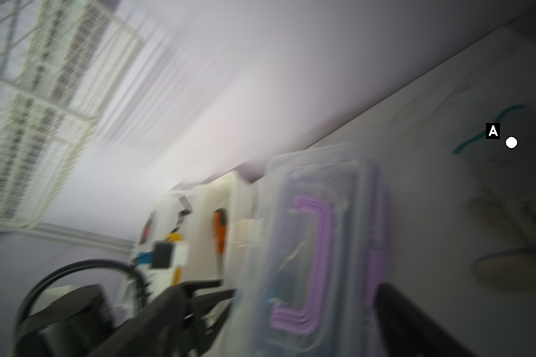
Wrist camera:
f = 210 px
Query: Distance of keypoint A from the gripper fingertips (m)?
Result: 0.269
